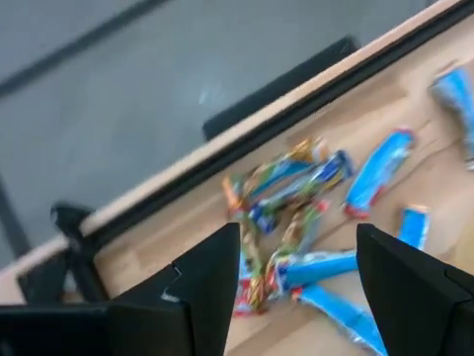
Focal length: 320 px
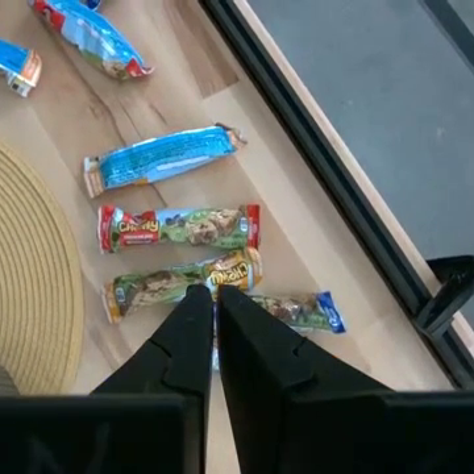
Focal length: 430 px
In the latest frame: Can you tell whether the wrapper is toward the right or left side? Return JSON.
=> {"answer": "left"}
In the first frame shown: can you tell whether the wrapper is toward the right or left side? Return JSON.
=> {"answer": "right"}
